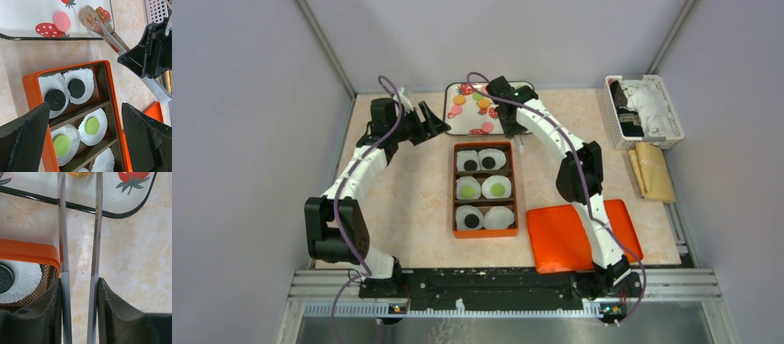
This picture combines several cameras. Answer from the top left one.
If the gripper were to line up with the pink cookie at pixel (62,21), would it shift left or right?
left
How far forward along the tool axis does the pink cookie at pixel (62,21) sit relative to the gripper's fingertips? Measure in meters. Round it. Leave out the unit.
0.26
